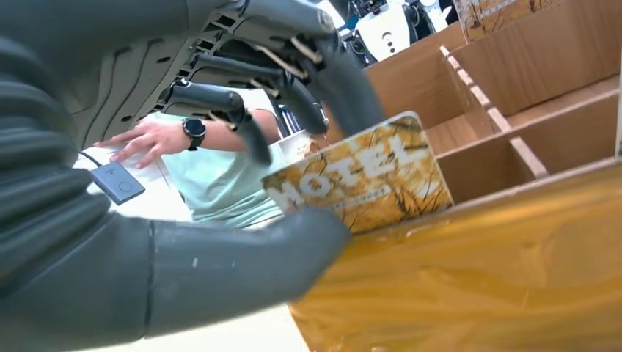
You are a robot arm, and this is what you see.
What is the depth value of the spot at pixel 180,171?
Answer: About 980 mm from the camera.
